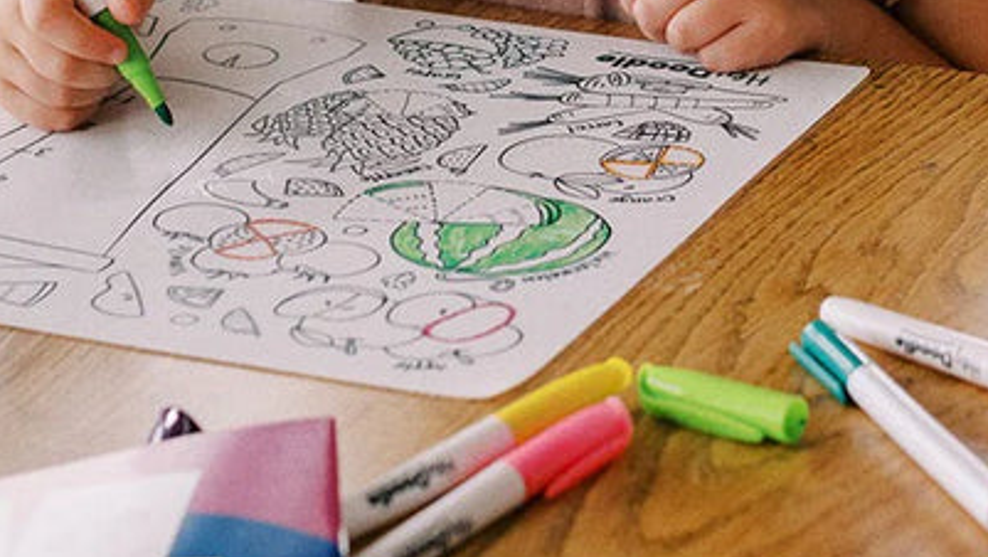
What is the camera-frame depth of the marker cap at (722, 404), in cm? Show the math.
Edges: (634, 388), (806, 428)
True size parallel to the image plane ≈ 5.5 cm
Size in the image = √((806 - 634)² + (428 - 388)²) = 177 px
Focal length ≈ 4200 px
Distance from the camera = focal length · true size / size in the image = 4200 · 5.5 / 177 = 130.5 cm
